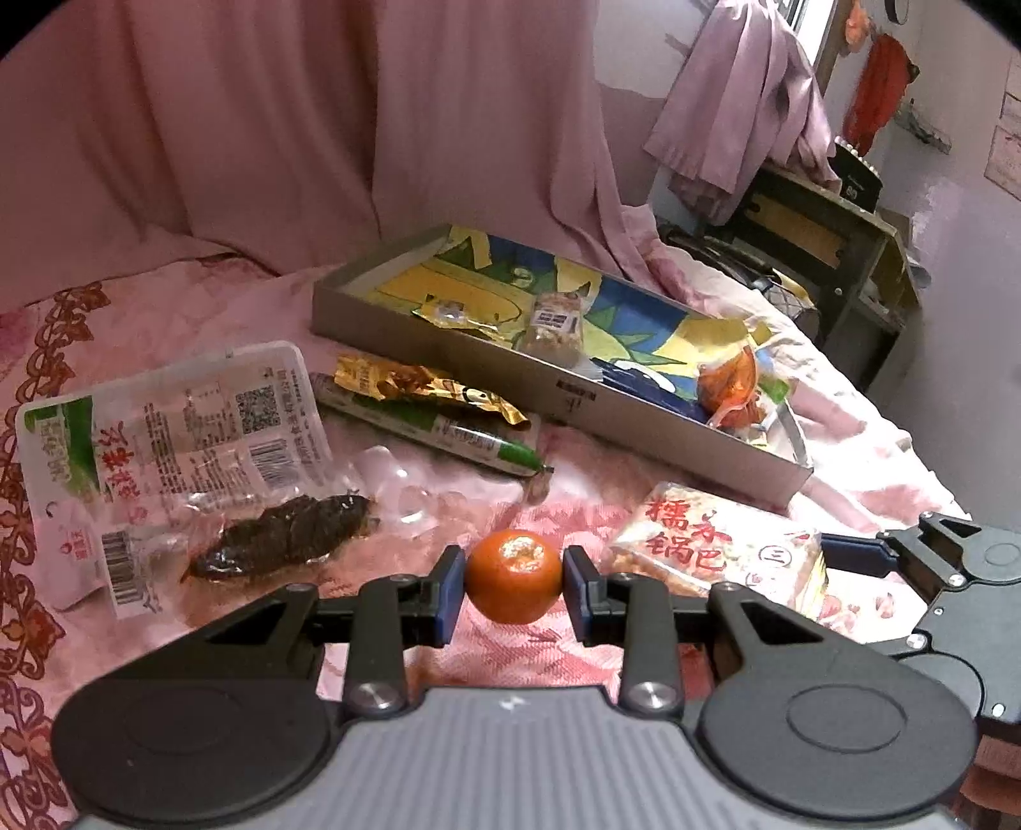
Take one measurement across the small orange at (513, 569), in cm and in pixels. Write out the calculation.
Real size ≈ 3.0 cm
Endpoints: (511, 624), (516, 529)
Size in the image = √((516 − 511)² + (624 − 529)²) = 95 px
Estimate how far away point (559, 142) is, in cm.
47.6
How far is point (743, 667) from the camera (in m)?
0.064
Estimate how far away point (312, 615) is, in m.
0.085
